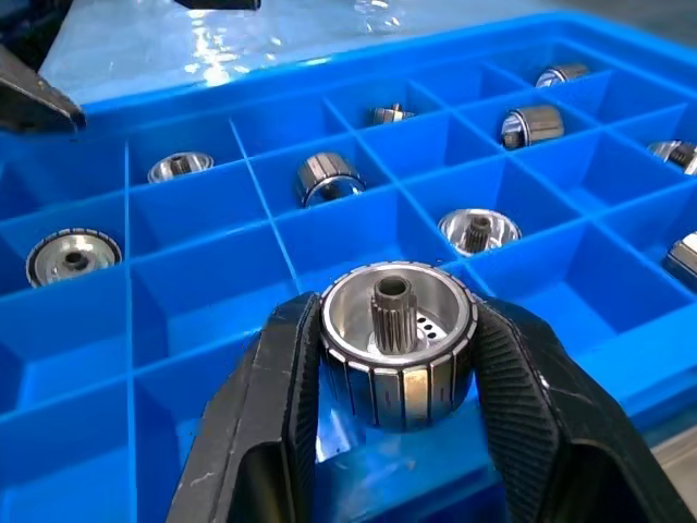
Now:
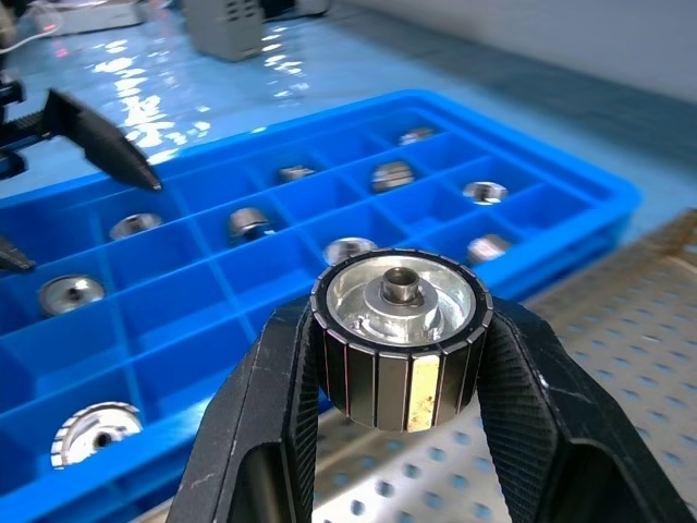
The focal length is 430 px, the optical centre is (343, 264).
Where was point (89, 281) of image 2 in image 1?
[106, 237]
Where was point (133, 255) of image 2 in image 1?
[168, 206]
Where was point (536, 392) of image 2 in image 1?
on the gripper
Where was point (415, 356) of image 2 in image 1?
moved
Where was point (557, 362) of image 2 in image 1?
on the gripper
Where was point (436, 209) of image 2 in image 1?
[596, 178]
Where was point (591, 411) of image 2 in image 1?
on the gripper
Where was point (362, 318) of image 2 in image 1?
moved
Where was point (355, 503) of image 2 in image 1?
out of view
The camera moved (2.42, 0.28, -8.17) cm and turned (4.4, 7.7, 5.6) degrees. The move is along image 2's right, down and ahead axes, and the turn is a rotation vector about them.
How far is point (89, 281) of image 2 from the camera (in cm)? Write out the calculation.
In image 1: (106, 237)
Lens distortion: small
Without the rotation = (106, 237) rotated by (-4.4, -7.7, -5.6) degrees = (24, 297)
Disparity in x = 24 - 89 = -65 px
Pixels from centre = 24 - 343 = -319 px
Depth = (focal length · move right - pixels from centre · move ahead) / disparity = (430 · 2.42 - (-319) · (-8.17)) / (-65) = (1040.6 - 2606.23) / (-65) = -1565.63 / (-65) = 24.1 cm
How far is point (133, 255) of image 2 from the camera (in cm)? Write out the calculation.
In image 1: (168, 206)
Lens distortion: small
Without the rotation = (168, 206) rotated by (-4.4, -7.7, -5.6) degrees = (94, 258)
Disparity in x = 94 - 133 = -39 px
Pixels from centre = 94 - 343 = -249 px
Depth = (focal length · move right - pixels from centre · move ahead) / disparity = (430 · 2.42 - (-249) · (-8.17)) / (-39) = (1040.6 - 2034.33) / (-39) = -993.73 / (-39) = 25.5 cm
